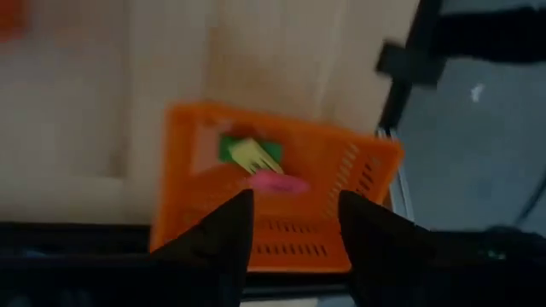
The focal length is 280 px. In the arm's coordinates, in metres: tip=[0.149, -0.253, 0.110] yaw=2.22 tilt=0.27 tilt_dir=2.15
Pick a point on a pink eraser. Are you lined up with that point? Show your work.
Pink eraser: pixel (268, 182)
Going straight down, the gripper lands at: (246, 127)
Offset right in the image ~ 0.014 m
Offset up in the image ~ -0.042 m
Image right, in the arm's axes = (cos(yaw), sin(yaw)) = (cos(2.22), sin(2.22)) = (-0.605, 0.797)
Image up, in the arm's axes = (-sin(yaw), cos(yaw)) = (-0.797, -0.605)
Move = offset right * image right + offset up * image up = 0.014 * (-0.605, 0.797) + (-0.042) * (-0.797, -0.605) = (0.025, 0.037) m
Goal = tip + move = (0.149, -0.253) + (0.025, 0.037) = (0.174, -0.216) m
Distance to move = sqrt(0.025**2 + 0.037**2) = 0.045 m
Lined up (within 0.02 m)? 0.045 >= 0.02, so no
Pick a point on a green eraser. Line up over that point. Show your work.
Green eraser: pixel (271, 147)
Going straight down, the gripper lands at: (246, 127)
Offset right in the image ~ 0.020 m
Offset up in the image ~ -0.017 m
Image right, in the arm's axes = (cos(yaw), sin(yaw)) = (cos(2.22), sin(2.22)) = (-0.605, 0.797)
Image up, in the arm's axes = (-sin(yaw), cos(yaw)) = (-0.797, -0.605)
Move = offset right * image right + offset up * image up = 0.020 * (-0.605, 0.797) + (-0.017) * (-0.797, -0.605) = (0.001, 0.026) m
Goal = tip + move = (0.149, -0.253) + (0.001, 0.026) = (0.150, -0.227) m
Distance to move = sqrt(0.001**2 + 0.026**2) = 0.026 m
Lined up before moving (within 0.02 m)? 0.026 >= 0.02, so no
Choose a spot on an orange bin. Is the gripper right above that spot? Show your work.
Orange bin: pixel (342, 160)
Going straight down, the gripper lands at: (246, 127)
Offset right in the image ~ 0.078 m
Offset up in the image ~ -0.031 m
Image right, in the arm's axes = (cos(yaw), sin(yaw)) = (cos(2.22), sin(2.22)) = (-0.605, 0.797)
Image up, in the arm's axes = (-sin(yaw), cos(yaw)) = (-0.797, -0.605)
Move = offset right * image right + offset up * image up = 0.078 * (-0.605, 0.797) + (-0.031) * (-0.797, -0.605) = (-0.022, 0.081) m
Goal = tip + move = (0.149, -0.253) + (-0.022, 0.081) = (0.127, -0.172) m
Distance to move = sqrt((-0.022)**2 + 0.081**2) = 0.084 m
Lined up (within 0.02 m)? 0.084 >= 0.02, so no
